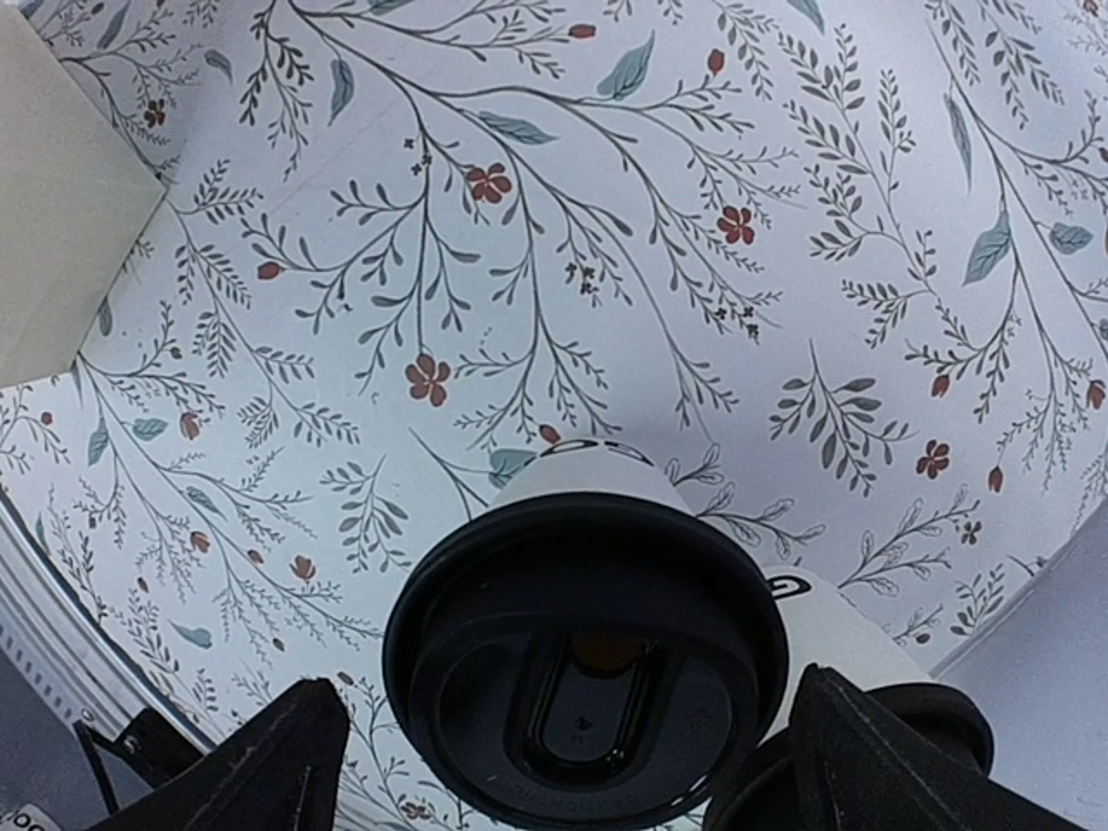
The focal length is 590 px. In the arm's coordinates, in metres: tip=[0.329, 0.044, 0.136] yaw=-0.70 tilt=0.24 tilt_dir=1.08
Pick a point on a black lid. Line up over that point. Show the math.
Black lid: pixel (586, 658)
Spot straight below the gripper: (566, 679)
Error right in the picture ≈ 0.003 m
Error up in the picture ≈ 0.003 m
Picture right, in the arm's axes = (cos(yaw), sin(yaw)) = (cos(-0.70), sin(-0.70)) = (0.765, -0.644)
Picture up, in the arm's axes = (-sin(yaw), cos(yaw)) = (0.644, 0.765)
Move = error right * picture right + error up * picture up = 0.003 * (0.765, -0.644) + 0.003 * (0.644, 0.765) = (0.004, 0.000) m
Goal = tip + move = (0.329, 0.044) + (0.004, 0.000) = (0.333, 0.044) m
Distance to move = sqrt(0.004^2 + 0.000^2) = 0.004 m
Lined up already (within 0.02 m)? 0.004 < 0.02, so yes
